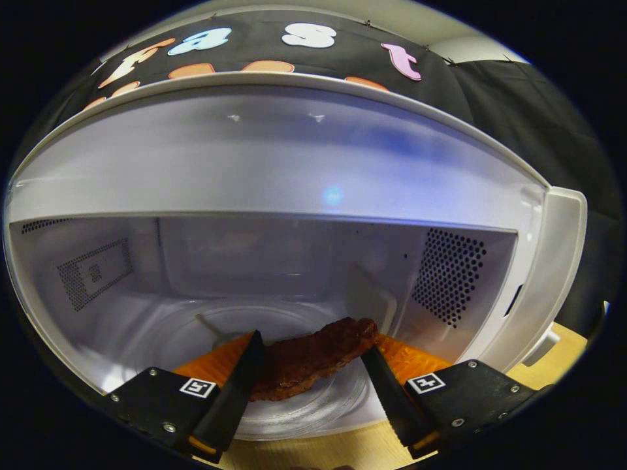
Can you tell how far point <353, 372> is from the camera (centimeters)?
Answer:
It's about 15.4 cm away.
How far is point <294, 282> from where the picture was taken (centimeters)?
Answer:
31.5 cm or so.
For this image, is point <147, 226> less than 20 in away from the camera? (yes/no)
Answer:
Yes.
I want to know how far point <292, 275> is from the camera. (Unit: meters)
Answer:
Roughly 0.313 m.
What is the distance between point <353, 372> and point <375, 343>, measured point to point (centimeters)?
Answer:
It comes to 8.2 cm.
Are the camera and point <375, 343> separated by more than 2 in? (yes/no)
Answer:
Yes.
